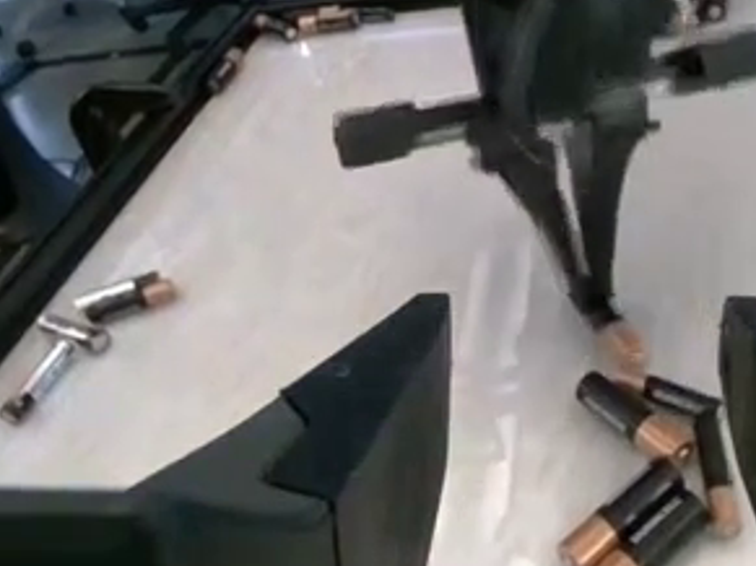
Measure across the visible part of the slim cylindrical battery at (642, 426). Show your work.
Actual size: about 4.9 cm
Edges: (579, 383), (686, 457)
Apparent size = sqrt((686 - 579)^2 + (457 - 383)^2) = 130 px
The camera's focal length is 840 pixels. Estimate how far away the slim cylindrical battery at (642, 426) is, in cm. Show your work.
Depth = focal length * actual size / apparent size = 840 * 4.9 / 130 = 31.7 cm
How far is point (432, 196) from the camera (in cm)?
47.1
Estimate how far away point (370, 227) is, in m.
0.457
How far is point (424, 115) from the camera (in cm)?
33.7
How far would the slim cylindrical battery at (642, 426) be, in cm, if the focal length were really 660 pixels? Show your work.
Depth = focal length * actual size / apparent size = 660 * 4.9 / 130 = 24.9 cm
